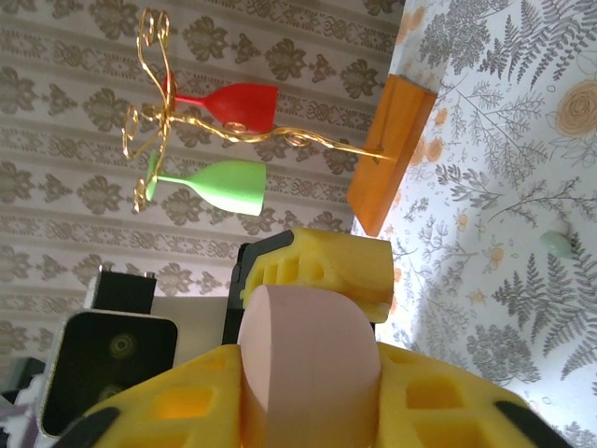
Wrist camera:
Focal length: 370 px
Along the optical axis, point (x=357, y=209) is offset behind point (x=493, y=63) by 0.230 m.
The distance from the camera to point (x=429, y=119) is 0.453 m.
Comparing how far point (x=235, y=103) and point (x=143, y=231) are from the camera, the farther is point (x=143, y=231).
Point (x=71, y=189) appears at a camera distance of 0.604 m.
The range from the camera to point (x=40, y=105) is 0.563 m.
